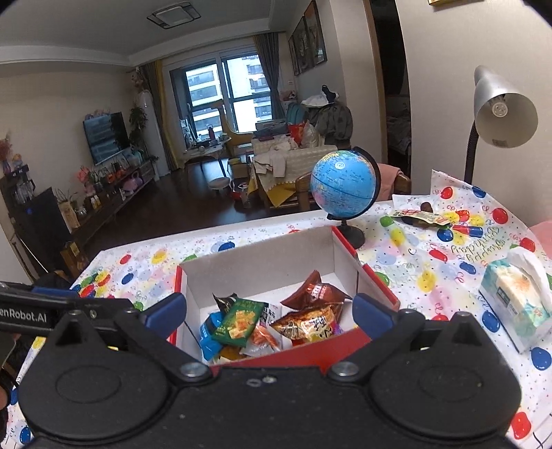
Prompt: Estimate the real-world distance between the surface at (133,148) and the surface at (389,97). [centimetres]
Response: 488.2

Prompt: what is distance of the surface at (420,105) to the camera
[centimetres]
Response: 90.3

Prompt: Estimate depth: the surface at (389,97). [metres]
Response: 4.124

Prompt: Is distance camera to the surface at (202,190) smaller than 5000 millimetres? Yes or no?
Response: Yes.

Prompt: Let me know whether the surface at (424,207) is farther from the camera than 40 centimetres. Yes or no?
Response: Yes.

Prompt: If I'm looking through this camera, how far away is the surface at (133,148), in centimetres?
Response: 386.4

